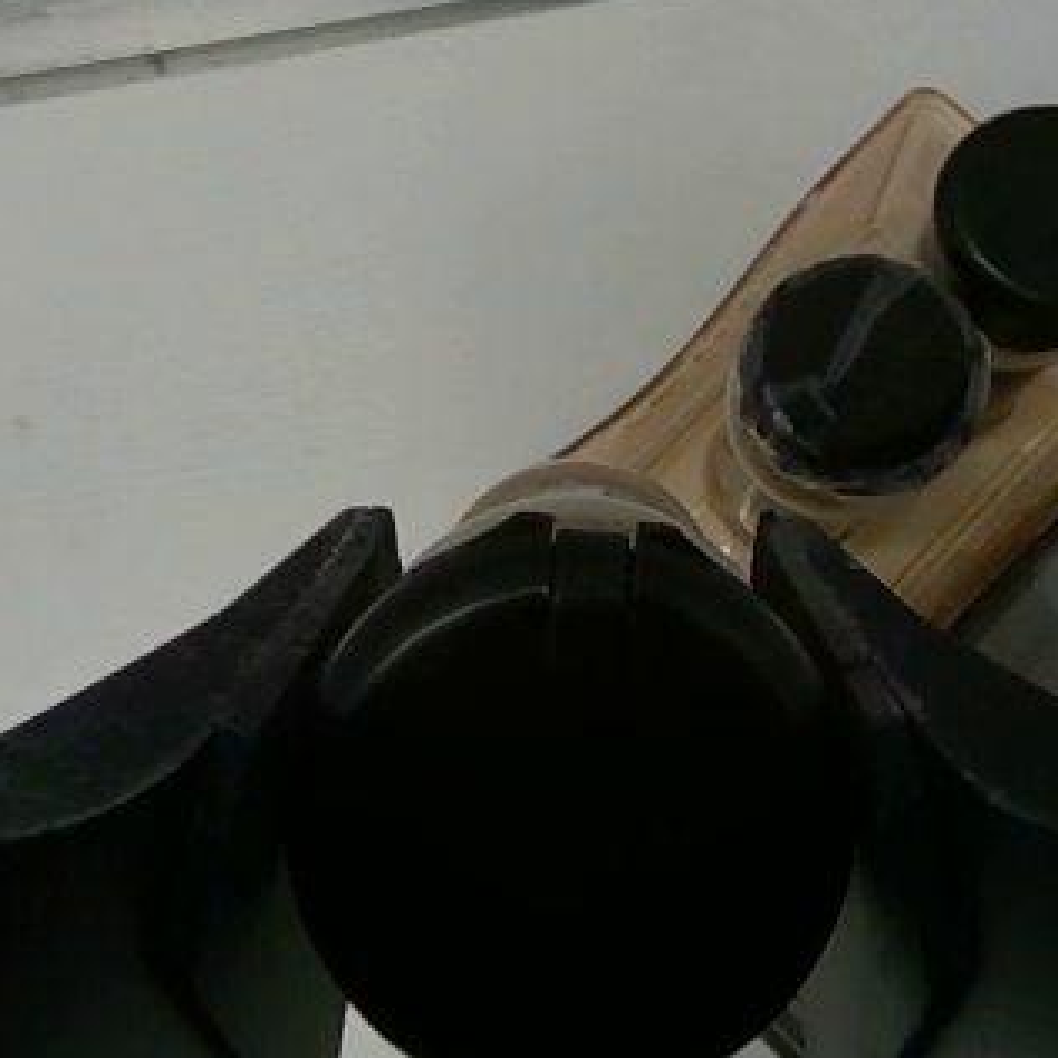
**Question:** how wide would u say the black cap is
[inches]
**Answer:** ~1.6 inches

**Question:** Please tell me the depth of the black cap as seen from the camera. [inches]
**Answer:** ~3.7 inches

